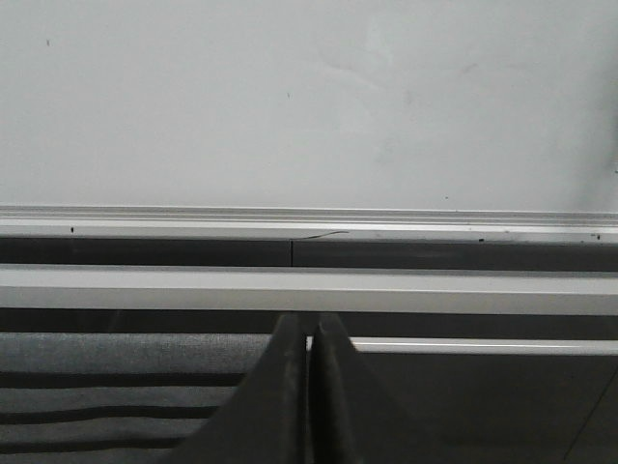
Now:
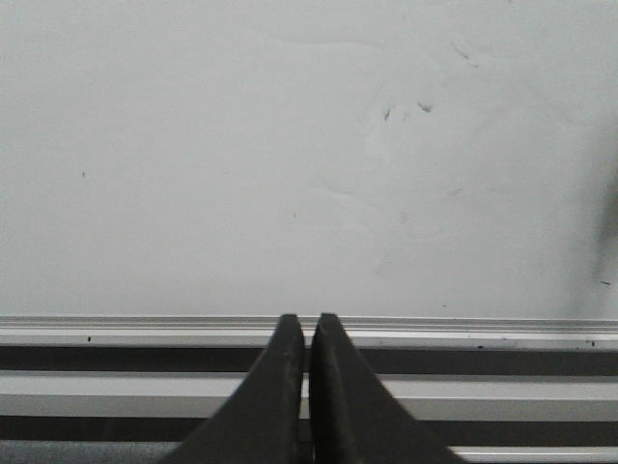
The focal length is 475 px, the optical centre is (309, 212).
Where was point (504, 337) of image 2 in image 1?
[507, 230]
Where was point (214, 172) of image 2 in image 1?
[197, 42]
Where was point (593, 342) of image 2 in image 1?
[599, 236]
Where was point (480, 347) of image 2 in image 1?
[481, 240]
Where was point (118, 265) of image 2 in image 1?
[97, 150]
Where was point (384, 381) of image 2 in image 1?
[380, 275]
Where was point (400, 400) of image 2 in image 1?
[395, 294]
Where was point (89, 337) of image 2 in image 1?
[72, 228]
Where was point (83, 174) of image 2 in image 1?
[49, 43]
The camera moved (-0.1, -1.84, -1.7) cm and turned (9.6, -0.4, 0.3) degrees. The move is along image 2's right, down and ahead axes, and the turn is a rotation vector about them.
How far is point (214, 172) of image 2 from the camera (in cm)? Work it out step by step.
In image 1: (197, 42)
Lens distortion: small
Without the rotation = (197, 42) rotated by (-9.6, 0.4, -0.3) degrees = (205, 128)
Disparity in y = 128 - 172 = -44 px
Pixels from centre = 128 - 212 = -84 px
Depth = (focal length × move down - pixels from centre × move ahead) / disparity = (475 × (-1.84) - (-84) × (-1.7)) / (-44) = (-874 - 142.8) / (-44) = -1016.8 / (-44) = 23.1 cm
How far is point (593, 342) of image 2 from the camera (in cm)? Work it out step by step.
In image 1: (599, 236)
Lens distortion: small
Without the rotation = (599, 236) rotated by (-9.6, 0.4, -0.3) degrees = (611, 316)
Disparity in y = 316 - 342 = -26 px
Pixels from centre = 316 - 212 = 104 px
Depth = (focal length × move down - pixels from centre × move ahead) / disparity = (475 × (-1.84) - 104 × (-1.7)) / (-26) = (-874 - (-176.8)) / (-26) = -697.2 / (-26) = 26.8 cm
